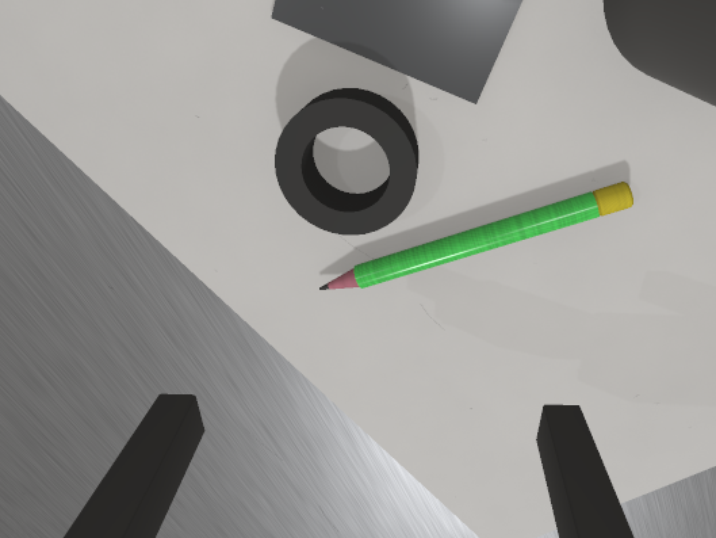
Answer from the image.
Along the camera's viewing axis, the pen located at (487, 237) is 19.8cm out.
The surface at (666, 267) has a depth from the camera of 20.3cm.
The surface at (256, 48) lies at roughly 18.6cm from the camera.
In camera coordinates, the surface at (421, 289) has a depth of 22.6cm.
